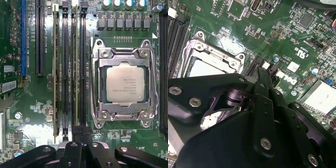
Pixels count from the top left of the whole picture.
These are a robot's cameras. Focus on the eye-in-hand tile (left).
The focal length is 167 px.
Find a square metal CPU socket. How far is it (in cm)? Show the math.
Location: (123, 84)
Opposite edges: (123, 48), (123, 120)
Apparent span = 120 - 48 = 72 px
Actual span ~ 8.3 cm
Distance = focal length * actual span / apparent span = 167 * 8.3 / 72 = 19.3 cm
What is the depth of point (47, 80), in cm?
19.0
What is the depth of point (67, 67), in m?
0.19
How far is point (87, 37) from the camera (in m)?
0.19
